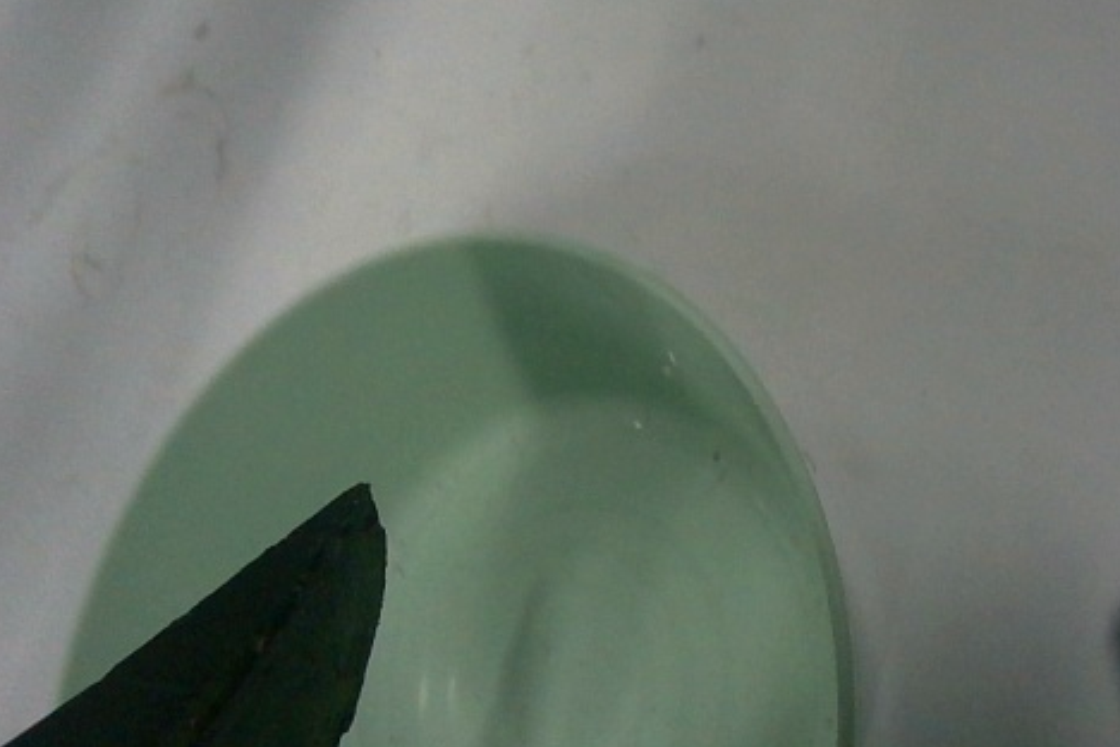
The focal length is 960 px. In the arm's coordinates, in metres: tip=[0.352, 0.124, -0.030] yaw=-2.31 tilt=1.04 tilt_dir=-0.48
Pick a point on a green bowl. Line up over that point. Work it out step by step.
Green bowl: pixel (558, 554)
Where the gripper would land: (883, 603)
Error right in the picture ≈ -0.055 m
Error up in the picture ≈ 0.010 m
Picture right, in the arm's axes = (cos(yaw), sin(yaw)) = (cos(-2.31), sin(-2.31)) = (-0.674, -0.739)
Picture up, in the arm's axes = (-sin(yaw), cos(yaw)) = (0.739, -0.674)
Move = error right · picture right + error up · picture up = -0.055 · (-0.674, -0.739) + 0.010 · (0.739, -0.674) = (0.044, 0.034) m
Goal = tip + move = (0.352, 0.124) + (0.044, 0.034) = (0.396, 0.158) m
Length of the move = √(0.044² + 0.034²) = 0.056 m
Lined up already (within 0.02 m)? 0.056 ≥ 0.02, so no
